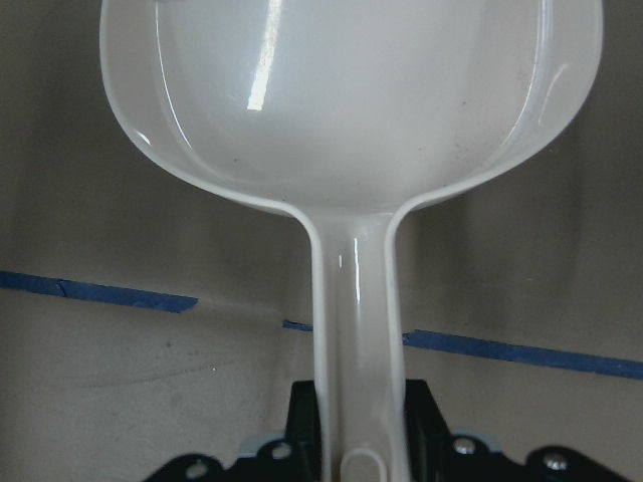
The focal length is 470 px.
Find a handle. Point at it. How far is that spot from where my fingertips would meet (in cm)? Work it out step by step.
Where the fingertips would meet: at (357, 409), depth ≈ 16.0 cm
Handle: at (358, 336), depth ≈ 16.0 cm
Forward = object depth - fingertip depth = 16.0 - 16.0 = 0.0 cm
Right of the fingertips ≈ 0.0 cm
Down from the fingertips ≈ -2.5 cm
Total distance = √(forward² + right² + down²) = √(0.0² + 0.0² + (-2.5)²) = 2.5 cm
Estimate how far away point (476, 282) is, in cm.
26.7
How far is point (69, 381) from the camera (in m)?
0.274
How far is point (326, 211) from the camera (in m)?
0.176
